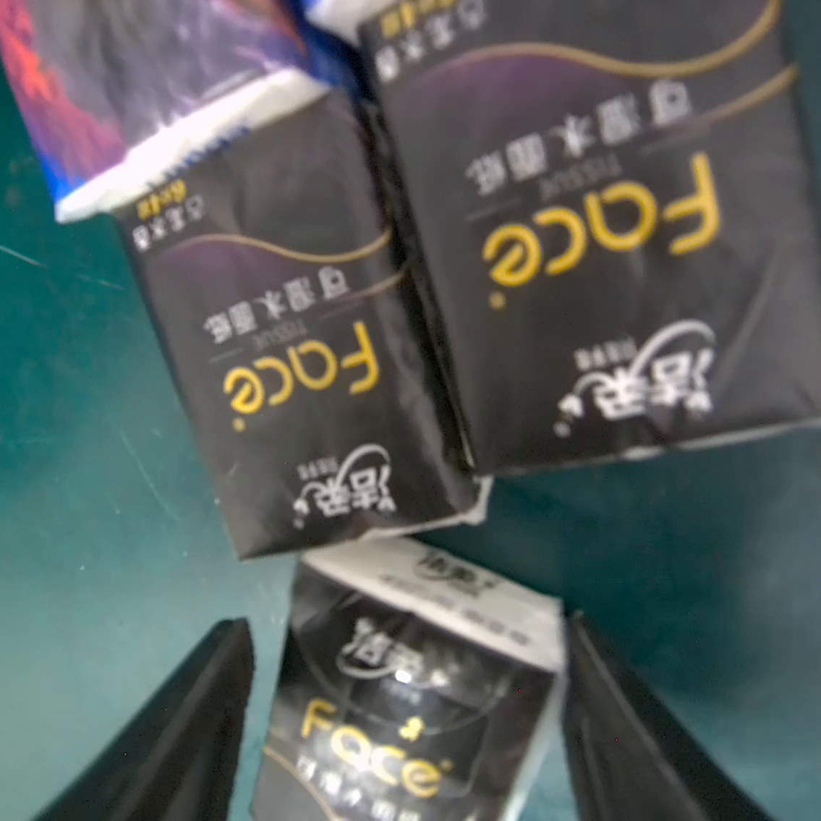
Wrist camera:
vertical gripper jog to the black pack at (586, 84) in wrist frame (millimeters; count down as positive)	-92
range to the black pack at (586, 84) (millimeters)	58
hand lateral shift for the black pack at (586, 84) (millimeters; use signs: + is right)	24
